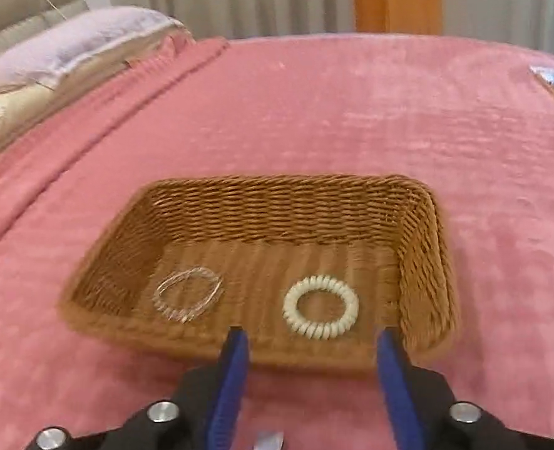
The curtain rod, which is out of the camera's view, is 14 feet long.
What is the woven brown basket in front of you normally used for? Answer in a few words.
Holding or storing small items
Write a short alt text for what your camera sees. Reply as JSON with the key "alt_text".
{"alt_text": "A brown woven basket holding a cream coiled ring and a thin, pale loop, on a pink cover"}
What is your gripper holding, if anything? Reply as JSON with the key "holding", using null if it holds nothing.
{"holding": null}
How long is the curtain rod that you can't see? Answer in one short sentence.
The curtain rod is 14 feet long.
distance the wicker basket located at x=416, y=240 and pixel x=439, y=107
Around 40.6cm, point to point.
